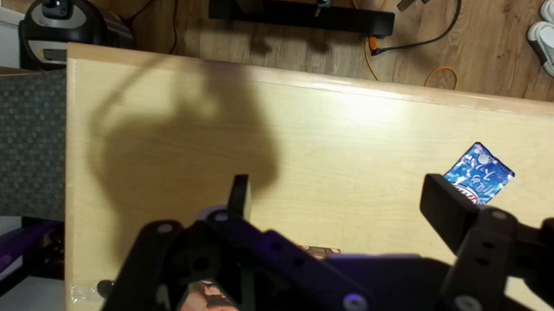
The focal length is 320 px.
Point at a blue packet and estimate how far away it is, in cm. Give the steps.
Position in the image: (478, 175)
Opposite edges: (460, 157), (497, 192)
Size in the image = √((497 − 460)² + (192 − 157)²) = 51 px
True size ≈ 8.7 cm
Depth = focal length × true size ÷ size in the image = 320 × 8.7 ÷ 51 = 54.6 cm
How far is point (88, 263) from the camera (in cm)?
57.0
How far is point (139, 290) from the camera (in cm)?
8.1
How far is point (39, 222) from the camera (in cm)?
119.9
